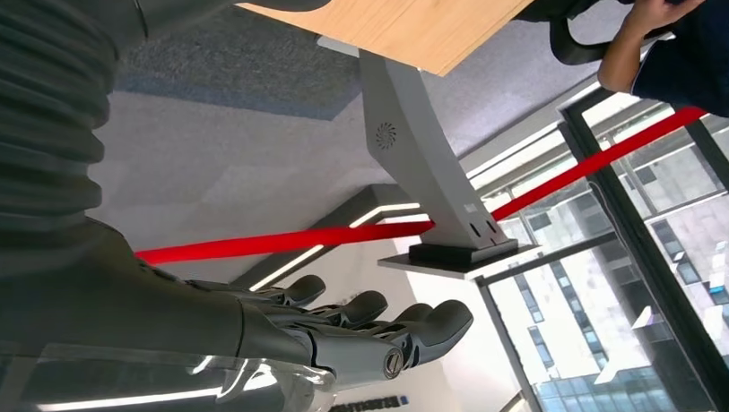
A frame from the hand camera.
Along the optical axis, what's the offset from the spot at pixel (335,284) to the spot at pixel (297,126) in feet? -5.9 feet.
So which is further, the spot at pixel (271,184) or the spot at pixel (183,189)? The spot at pixel (271,184).
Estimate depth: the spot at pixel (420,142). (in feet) 4.3 feet.
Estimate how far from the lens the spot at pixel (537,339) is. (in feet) 13.1 feet.
